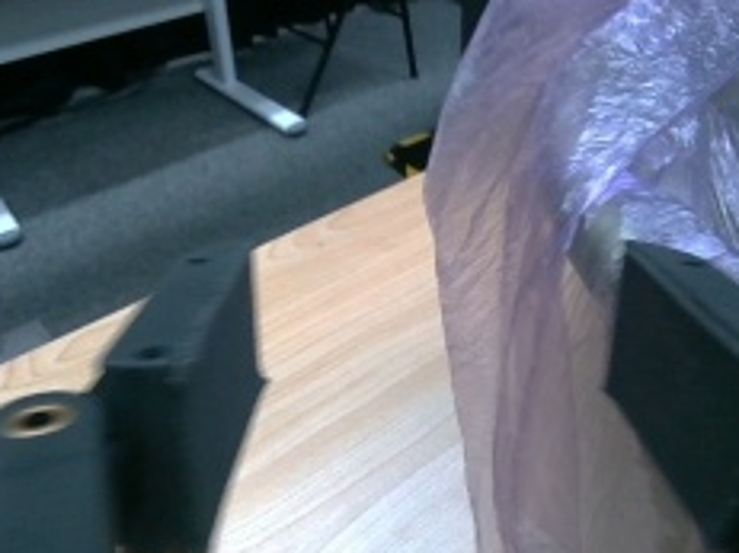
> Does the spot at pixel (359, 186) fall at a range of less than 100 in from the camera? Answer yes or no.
yes
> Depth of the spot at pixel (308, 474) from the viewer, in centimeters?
Close to 31.0 cm.
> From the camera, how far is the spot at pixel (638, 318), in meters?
Looks like 0.089 m.
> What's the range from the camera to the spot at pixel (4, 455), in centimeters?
Depth: 6.5 cm.
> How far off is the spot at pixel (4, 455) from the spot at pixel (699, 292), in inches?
Around 3.0 in, point to point.
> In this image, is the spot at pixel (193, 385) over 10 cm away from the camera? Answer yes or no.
no
